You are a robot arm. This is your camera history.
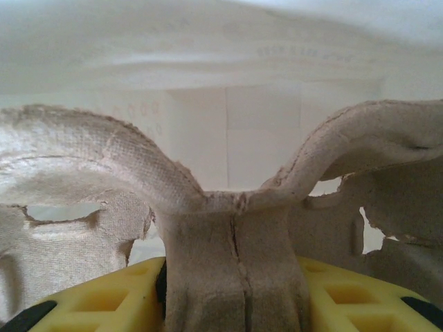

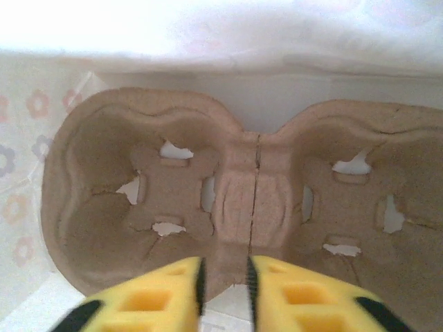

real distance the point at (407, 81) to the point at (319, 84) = 4.6 cm
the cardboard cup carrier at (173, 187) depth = 18.3 cm
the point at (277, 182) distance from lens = 12.8 cm
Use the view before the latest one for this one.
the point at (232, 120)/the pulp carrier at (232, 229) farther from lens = The point at (232, 120)
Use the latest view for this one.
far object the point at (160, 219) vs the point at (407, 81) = The point at (160, 219)
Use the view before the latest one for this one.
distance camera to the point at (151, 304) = 6.5 cm
